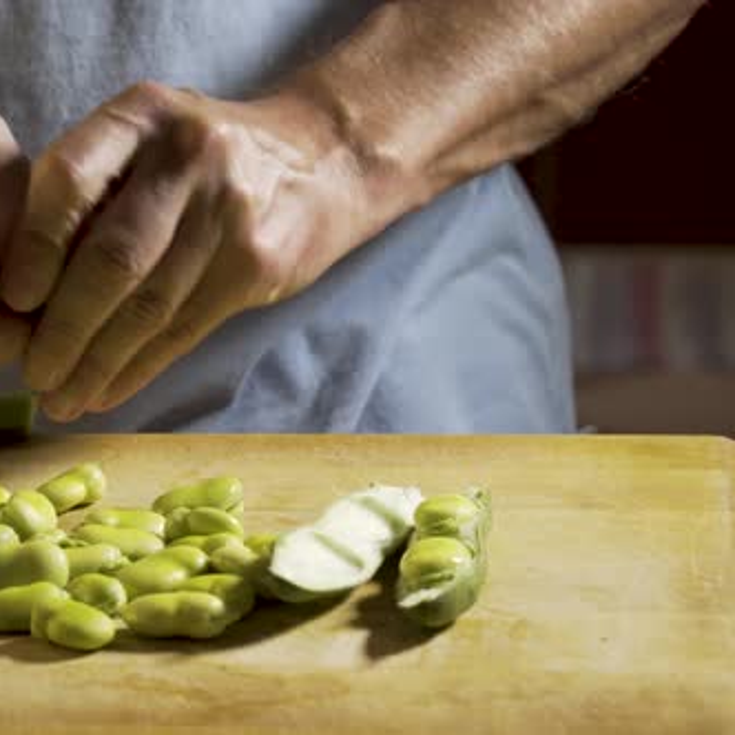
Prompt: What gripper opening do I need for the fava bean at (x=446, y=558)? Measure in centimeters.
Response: Around 2.6 centimeters, I'd say.

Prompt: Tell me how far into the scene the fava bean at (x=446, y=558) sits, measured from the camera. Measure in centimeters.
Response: I'd say 109.1 centimeters.

